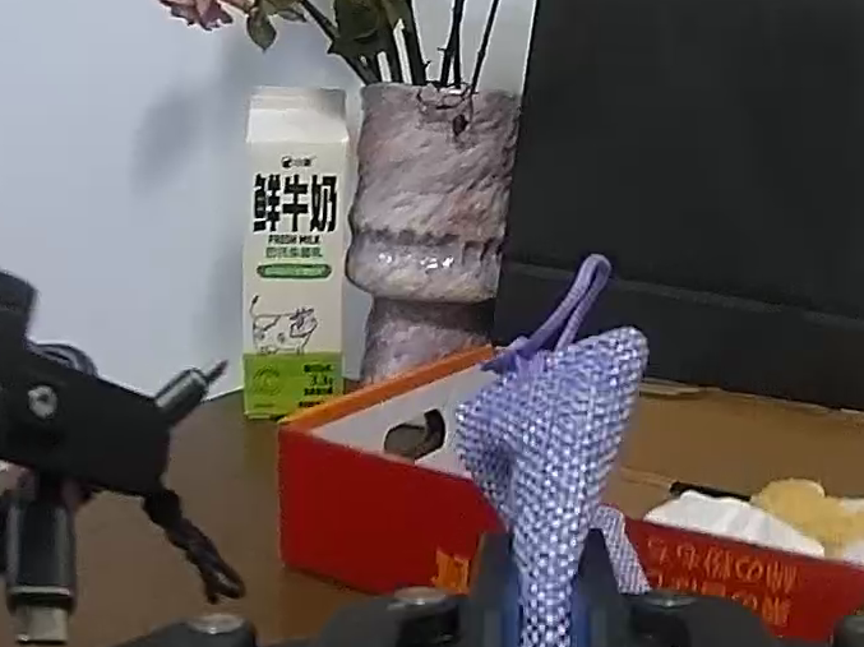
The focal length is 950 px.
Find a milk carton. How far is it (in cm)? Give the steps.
Position in the image: (299, 144)
Edges: (244, 251), (343, 253)
Size in the image = sqrt((343 - 244)^2 + (253 - 251)^2) = 99 px
Real size ≈ 6.9 cm
Depth = focal length * real size / size in the image = 950 * 6.9 / 99 = 66.2 cm
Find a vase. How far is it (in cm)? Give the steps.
Position in the image: (434, 151)
Edges: (351, 227), (502, 242)
Size in the image = sqrt((502 - 351)^2 + (242 - 227)^2) = 152 px
Real size ≈ 10.5 cm
Depth = focal length * real size / size in the image = 950 * 10.5 / 152 = 65.6 cm
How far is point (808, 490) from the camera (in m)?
0.442
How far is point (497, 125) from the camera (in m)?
0.622
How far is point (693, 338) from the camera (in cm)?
57.5
